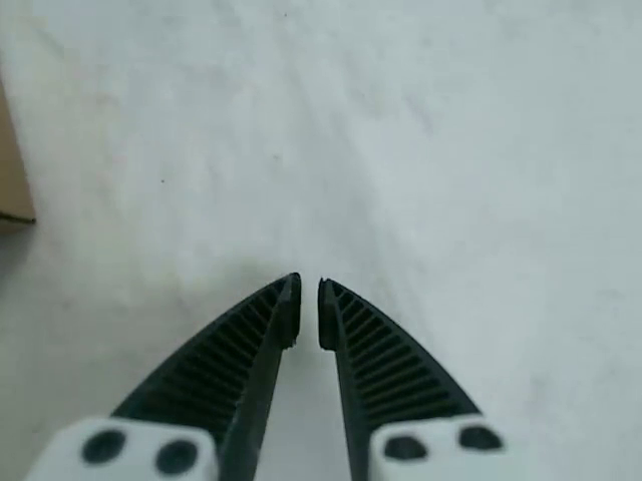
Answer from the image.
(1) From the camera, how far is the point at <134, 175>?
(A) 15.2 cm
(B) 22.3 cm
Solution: A
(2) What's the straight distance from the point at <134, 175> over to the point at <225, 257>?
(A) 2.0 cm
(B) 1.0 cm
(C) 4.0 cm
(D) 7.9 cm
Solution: C
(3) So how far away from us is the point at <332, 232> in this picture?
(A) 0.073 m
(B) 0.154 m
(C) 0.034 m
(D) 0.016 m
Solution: B
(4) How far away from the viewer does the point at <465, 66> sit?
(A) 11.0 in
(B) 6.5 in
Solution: B
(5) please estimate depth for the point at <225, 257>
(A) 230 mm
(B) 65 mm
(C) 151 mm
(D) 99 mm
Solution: C
